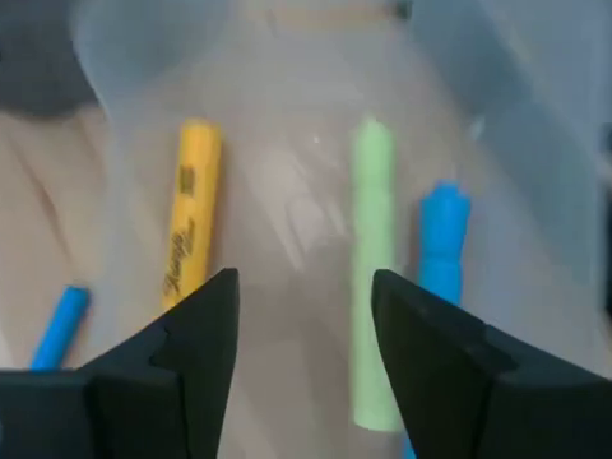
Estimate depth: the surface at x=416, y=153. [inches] Around 7.4 in.
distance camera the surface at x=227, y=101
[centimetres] Around 19.5 cm.
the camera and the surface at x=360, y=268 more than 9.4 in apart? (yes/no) No.
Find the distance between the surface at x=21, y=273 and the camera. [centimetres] Around 19.1 cm.
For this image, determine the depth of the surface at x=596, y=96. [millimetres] Around 157 mm.
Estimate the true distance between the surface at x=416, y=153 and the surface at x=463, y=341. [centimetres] Around 12.9 cm.
